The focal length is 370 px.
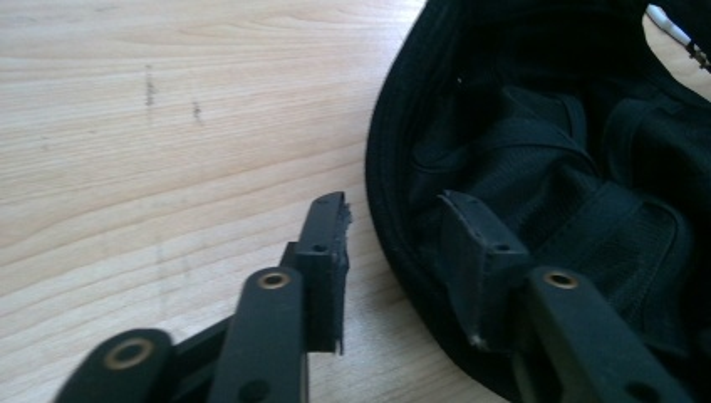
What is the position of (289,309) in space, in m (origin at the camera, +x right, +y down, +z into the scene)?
(-0.011, 0.018, 0.061)

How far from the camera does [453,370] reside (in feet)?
0.405

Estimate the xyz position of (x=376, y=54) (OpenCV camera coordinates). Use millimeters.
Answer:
(12, -83, 206)

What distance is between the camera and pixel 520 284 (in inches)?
2.91

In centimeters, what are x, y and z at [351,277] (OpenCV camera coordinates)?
(-0.2, 2.9, 13.7)

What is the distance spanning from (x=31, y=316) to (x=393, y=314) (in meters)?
0.123

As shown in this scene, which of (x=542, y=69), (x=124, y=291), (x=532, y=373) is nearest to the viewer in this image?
(x=532, y=373)

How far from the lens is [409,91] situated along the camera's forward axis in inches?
4.84

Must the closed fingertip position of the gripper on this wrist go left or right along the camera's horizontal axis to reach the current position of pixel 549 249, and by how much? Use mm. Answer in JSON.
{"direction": "right", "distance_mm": 52}

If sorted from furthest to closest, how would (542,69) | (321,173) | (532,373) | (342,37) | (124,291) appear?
(342,37), (542,69), (321,173), (124,291), (532,373)

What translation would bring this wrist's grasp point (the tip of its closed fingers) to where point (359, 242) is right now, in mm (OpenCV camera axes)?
(-8, 9, 32)

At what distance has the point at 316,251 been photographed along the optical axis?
76 millimetres

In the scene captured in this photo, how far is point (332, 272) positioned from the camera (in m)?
0.074

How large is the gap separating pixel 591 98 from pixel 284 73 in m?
0.156

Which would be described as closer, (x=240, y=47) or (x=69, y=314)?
(x=69, y=314)

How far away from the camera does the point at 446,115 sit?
16.6 cm

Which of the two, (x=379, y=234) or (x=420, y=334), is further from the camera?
(x=420, y=334)

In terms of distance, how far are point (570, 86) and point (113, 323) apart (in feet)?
0.740

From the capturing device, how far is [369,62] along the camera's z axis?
7.92 inches

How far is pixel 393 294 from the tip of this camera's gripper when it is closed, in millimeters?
35

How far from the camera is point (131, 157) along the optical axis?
15.6 cm

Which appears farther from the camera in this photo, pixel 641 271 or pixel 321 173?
pixel 321 173

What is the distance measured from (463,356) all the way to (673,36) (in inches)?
11.00

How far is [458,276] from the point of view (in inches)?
3.45

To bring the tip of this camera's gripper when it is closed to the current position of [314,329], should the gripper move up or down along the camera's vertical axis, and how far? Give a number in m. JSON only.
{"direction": "down", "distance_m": 0.019}

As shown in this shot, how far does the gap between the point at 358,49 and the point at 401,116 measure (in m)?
0.109

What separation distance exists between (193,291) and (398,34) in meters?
0.179
